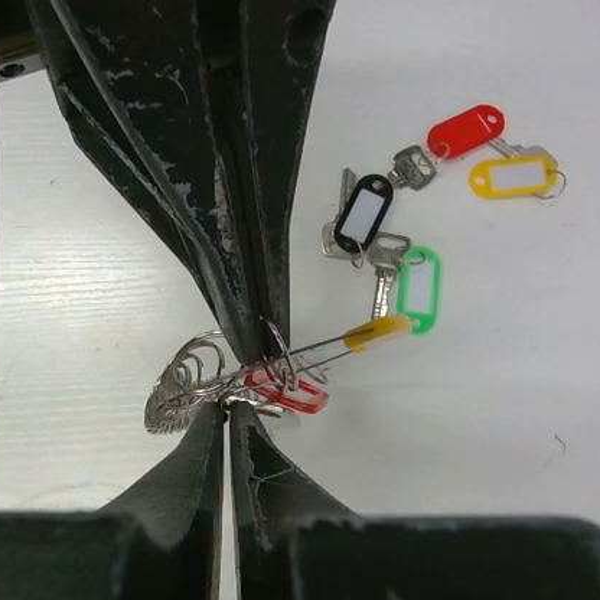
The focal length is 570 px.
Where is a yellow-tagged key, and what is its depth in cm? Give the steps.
Pixel: (518, 176)
Opposite edges: (469, 181), (556, 172)
Apparent span = √((556 - 469)² + (181 - 172)²) = 87 px
Physical span ≈ 5.1 cm
Depth = focal length × physical span / apparent span = 570 × 5.1 / 87 = 33.4 cm
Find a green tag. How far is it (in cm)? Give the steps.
Pixel: (418, 277)
Opposite edges: (415, 333), (422, 247)
Apparent span = √((422 - 415)² + (333 - 247)²) = 86 px
Physical span ≈ 4.9 cm
Depth = focal length × physical span / apparent span = 570 × 4.9 / 86 = 32.5 cm
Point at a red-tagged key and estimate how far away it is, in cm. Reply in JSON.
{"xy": [468, 130], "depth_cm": 31.6}
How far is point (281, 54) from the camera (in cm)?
9.2
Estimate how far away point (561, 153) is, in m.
0.321
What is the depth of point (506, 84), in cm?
32.6
